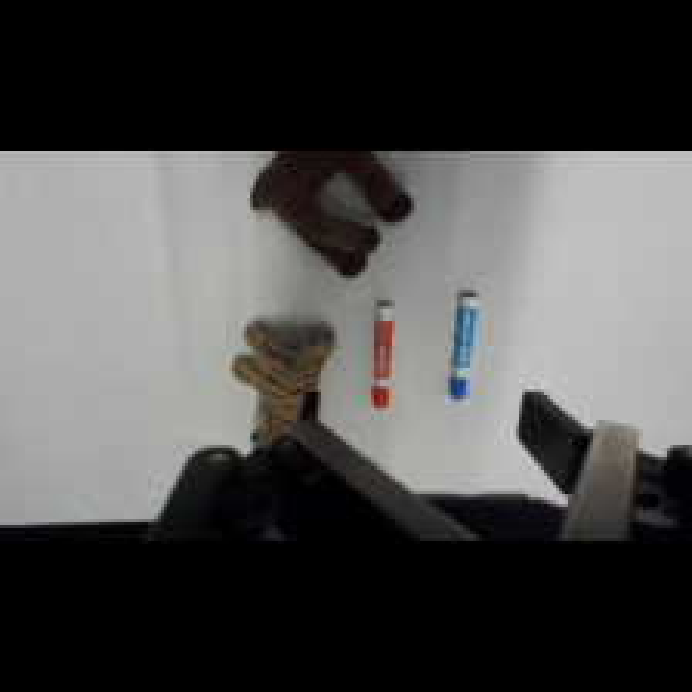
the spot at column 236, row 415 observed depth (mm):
439
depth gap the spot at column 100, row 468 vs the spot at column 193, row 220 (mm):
87
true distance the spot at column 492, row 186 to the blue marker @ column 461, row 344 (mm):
163
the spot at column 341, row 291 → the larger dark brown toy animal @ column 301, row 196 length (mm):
103
